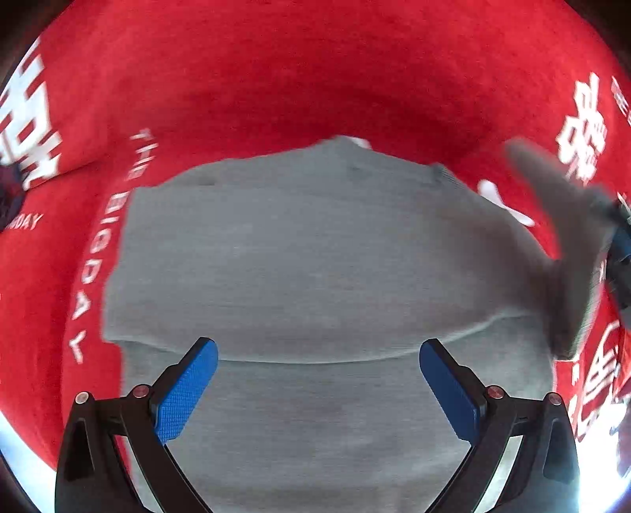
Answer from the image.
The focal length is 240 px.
What is the distance between the point at (303, 110) and the point at (502, 417), measured point to point (centimeters)? 26.2 centimeters
Please give distance of the small grey knit sweater at (316, 268) from the red blanket at (316, 79). Answer in centimeters. 17.3 centimeters
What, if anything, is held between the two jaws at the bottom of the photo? Nothing; the jaws are open.
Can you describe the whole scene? A grey piece of clothing, partly folded, lies on red fabric printed with white characters and letters. An open two-jaw gripper with blue pads reaches in from the bottom edge. At the right, another dark device seems to be lifting part of the grey cloth.
Looking at this photo, what's the depth of the small grey knit sweater at (316, 268) (centimeters)? 20.4 centimeters
Is the red blanket at (316, 79) less than 6.9 centimeters from the camera? no
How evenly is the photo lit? Most of it is clearly lit, but a patch at the lower right is very bright and washed out.
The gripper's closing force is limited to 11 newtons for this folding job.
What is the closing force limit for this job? 11 newtons
